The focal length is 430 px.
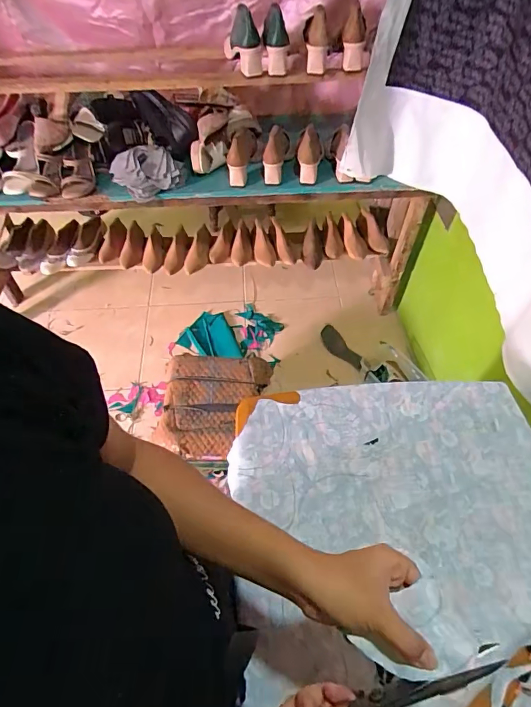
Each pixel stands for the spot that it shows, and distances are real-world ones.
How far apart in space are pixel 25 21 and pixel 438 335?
1.76m

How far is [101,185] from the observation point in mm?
1258

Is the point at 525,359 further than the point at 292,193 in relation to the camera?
No

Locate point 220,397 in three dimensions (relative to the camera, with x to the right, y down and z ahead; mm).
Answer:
(-131, 129, 1241)

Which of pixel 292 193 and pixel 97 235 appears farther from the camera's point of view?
pixel 97 235

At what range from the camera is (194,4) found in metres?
1.31

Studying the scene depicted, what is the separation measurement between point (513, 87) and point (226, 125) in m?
0.73

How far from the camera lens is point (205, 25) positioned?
53.86 inches

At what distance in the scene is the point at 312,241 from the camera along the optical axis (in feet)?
5.68

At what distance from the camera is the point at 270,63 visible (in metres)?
1.13

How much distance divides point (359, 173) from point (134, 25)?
85.9cm

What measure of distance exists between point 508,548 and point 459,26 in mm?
1179

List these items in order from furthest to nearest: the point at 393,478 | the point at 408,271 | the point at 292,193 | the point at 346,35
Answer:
the point at 408,271 > the point at 292,193 > the point at 346,35 > the point at 393,478

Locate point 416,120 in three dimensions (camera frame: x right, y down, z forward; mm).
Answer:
(417, -646, 1178)

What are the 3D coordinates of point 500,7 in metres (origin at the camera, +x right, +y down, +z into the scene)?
(0.567, -0.838, 1.029)

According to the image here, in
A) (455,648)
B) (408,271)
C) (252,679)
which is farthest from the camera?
(408,271)

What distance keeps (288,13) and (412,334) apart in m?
1.24

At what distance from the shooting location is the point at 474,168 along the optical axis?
1.18 m

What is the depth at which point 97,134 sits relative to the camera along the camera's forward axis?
1299mm

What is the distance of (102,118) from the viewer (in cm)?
134.3

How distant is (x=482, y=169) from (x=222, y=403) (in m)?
0.97

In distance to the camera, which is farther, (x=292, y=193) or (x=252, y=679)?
(x=292, y=193)

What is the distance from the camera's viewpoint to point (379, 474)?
630 millimetres
